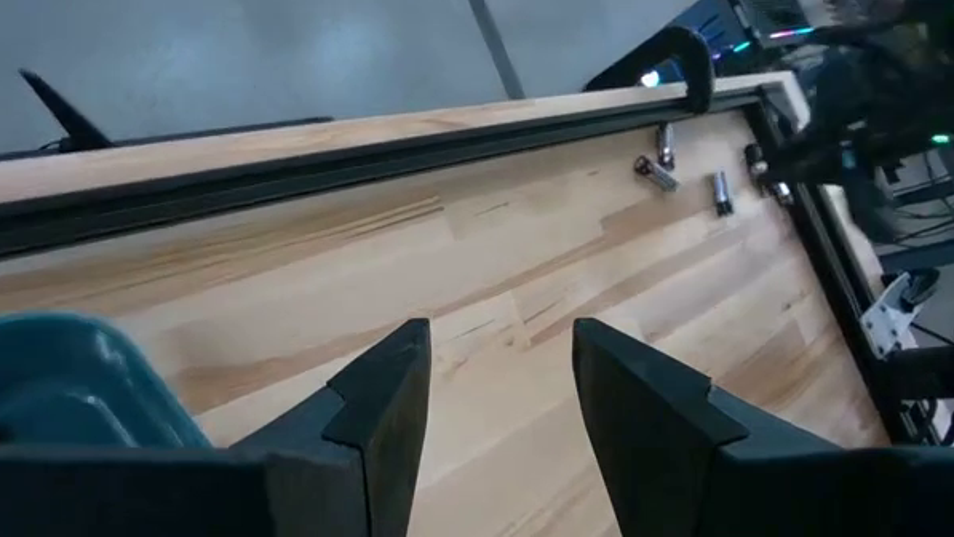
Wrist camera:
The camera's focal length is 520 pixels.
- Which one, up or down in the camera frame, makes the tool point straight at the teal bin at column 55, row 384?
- Down.
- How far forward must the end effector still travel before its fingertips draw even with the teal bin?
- Approximately 3.6 inches.
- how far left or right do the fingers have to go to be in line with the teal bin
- Left 7.3 inches.
